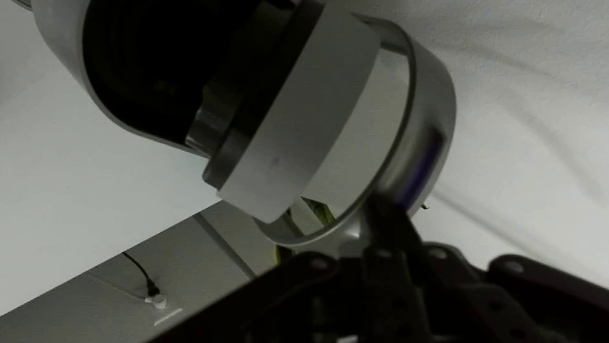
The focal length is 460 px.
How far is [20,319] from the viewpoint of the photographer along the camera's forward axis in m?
1.050

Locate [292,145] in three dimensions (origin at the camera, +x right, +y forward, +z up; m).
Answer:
(-0.005, 0.192, 0.011)

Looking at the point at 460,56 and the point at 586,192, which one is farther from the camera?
the point at 460,56

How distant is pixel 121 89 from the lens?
241 millimetres

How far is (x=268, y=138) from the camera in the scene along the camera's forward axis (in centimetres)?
19.2

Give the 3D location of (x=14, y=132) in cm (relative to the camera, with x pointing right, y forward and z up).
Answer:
(-30.8, 49.0, 4.1)

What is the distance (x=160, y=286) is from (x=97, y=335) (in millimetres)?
168

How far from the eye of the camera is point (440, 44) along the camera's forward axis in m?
0.703

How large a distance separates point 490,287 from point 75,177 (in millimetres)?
559

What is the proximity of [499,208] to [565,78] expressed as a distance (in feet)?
0.743

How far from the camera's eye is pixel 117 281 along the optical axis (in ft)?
3.645

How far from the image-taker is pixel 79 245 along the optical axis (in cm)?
61.5

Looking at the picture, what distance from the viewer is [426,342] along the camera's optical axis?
0.084m

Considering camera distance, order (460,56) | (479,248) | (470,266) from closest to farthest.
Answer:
(470,266) < (460,56) < (479,248)

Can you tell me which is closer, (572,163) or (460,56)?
(572,163)

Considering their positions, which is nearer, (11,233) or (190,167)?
(11,233)

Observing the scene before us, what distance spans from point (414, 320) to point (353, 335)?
0.125 feet

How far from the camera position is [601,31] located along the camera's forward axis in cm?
52.5

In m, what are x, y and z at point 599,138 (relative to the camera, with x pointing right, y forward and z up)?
(0.362, 0.569, 0.041)

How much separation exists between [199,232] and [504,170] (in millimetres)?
777

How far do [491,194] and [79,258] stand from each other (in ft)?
2.007

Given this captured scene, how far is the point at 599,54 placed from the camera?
536 millimetres

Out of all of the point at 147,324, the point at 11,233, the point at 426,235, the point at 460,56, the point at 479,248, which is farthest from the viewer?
the point at 147,324
